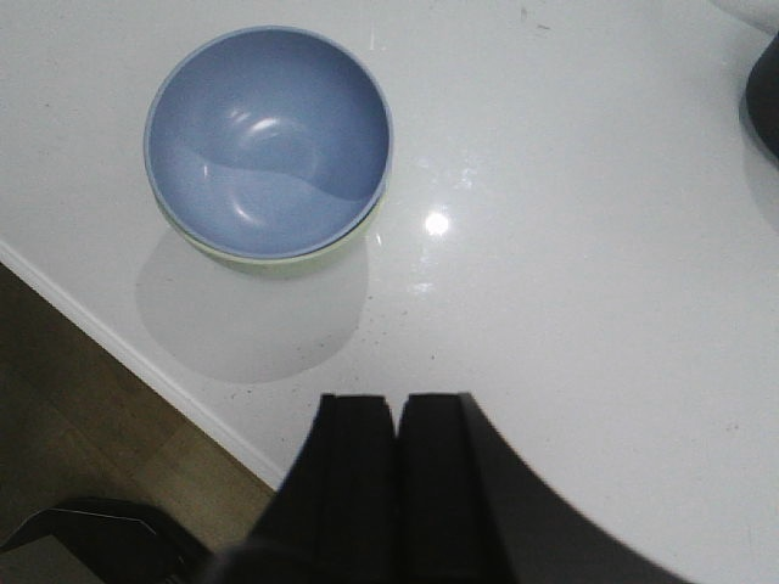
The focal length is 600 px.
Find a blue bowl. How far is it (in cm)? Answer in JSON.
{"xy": [269, 139], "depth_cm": 37.9}
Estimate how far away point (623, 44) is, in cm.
48.7
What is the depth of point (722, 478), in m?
0.335
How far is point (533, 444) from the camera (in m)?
0.337
